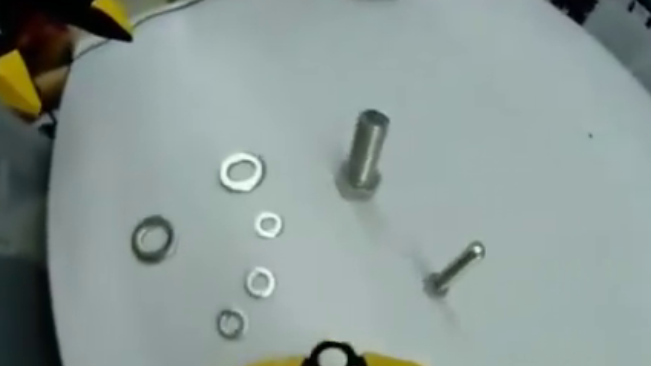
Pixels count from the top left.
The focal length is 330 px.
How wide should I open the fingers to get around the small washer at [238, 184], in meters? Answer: 0.034 m
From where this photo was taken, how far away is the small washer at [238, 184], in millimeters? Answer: 232 mm
